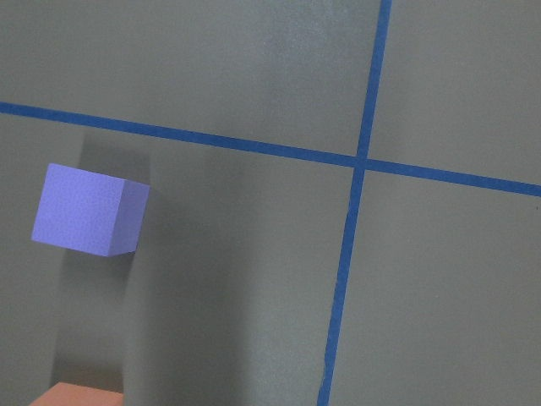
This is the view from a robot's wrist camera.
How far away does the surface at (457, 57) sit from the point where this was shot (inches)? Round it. 14
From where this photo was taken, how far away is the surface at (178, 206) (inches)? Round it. 14
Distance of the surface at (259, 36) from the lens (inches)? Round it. 14
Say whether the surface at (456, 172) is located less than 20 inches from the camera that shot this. Yes
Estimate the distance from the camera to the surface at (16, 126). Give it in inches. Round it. 14
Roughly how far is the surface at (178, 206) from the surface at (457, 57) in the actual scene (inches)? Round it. 11
